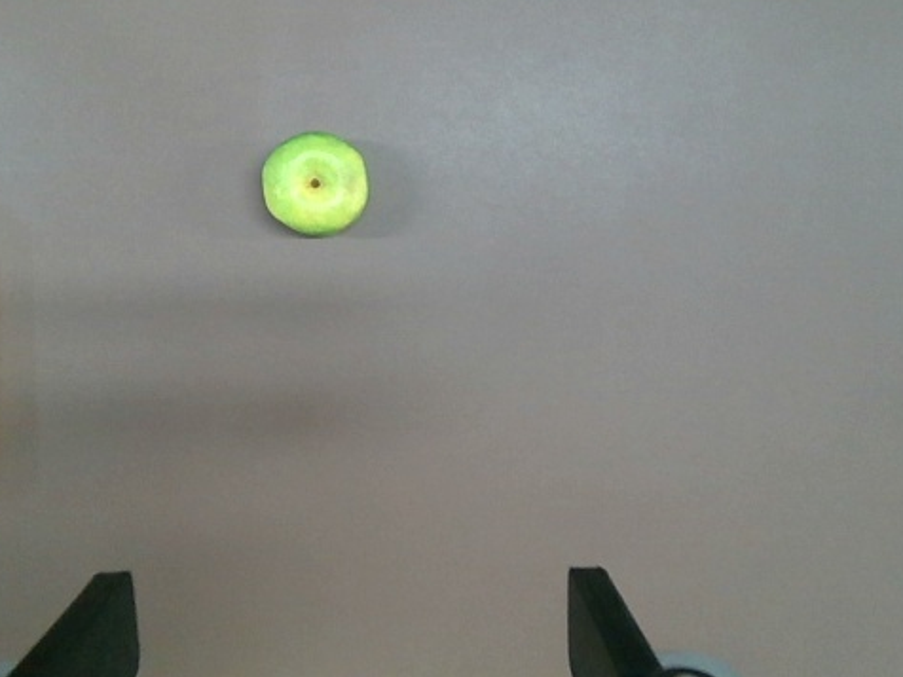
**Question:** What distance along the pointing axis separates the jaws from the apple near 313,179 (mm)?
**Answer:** 395 mm from the fingertips.

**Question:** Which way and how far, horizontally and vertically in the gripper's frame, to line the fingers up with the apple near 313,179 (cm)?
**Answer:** Move the gripper 5.0 cm left and 11.6 cm up.

